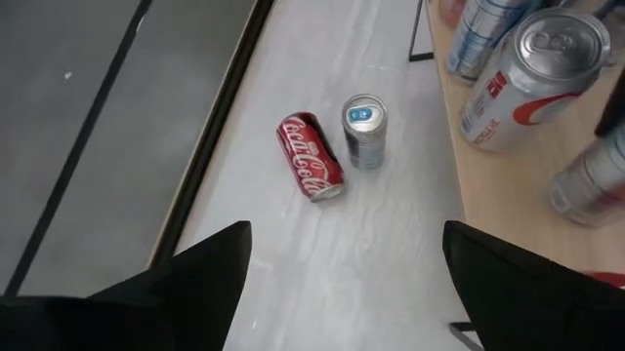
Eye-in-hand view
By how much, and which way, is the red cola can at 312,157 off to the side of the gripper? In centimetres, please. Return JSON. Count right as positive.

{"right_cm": -1.4}

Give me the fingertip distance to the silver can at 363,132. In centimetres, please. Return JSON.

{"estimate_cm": 25.7}

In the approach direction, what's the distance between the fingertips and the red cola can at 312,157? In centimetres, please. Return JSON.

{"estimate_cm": 31.4}

